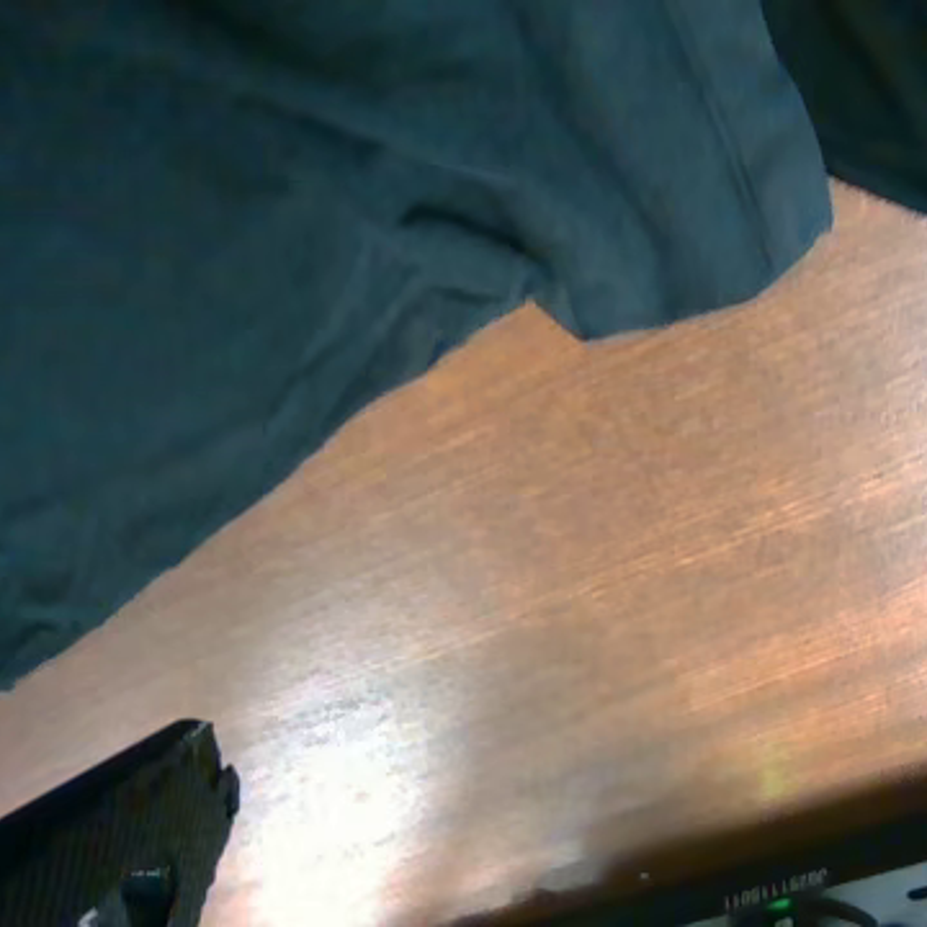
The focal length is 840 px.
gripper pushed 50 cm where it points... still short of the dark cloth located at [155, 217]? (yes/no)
No
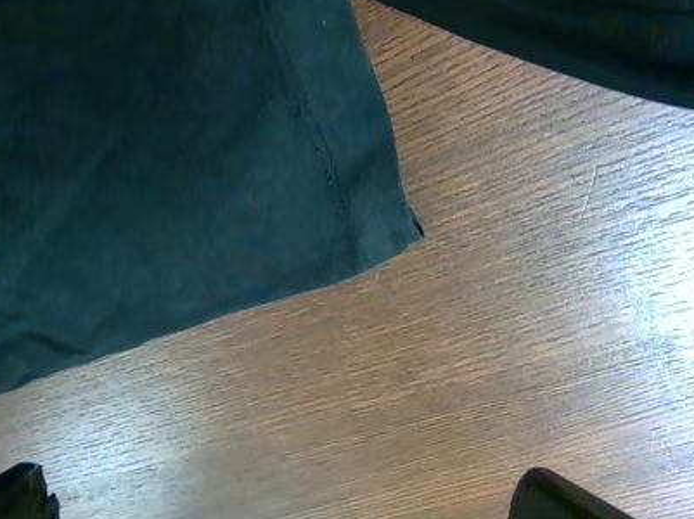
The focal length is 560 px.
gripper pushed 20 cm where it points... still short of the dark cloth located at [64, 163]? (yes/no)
No
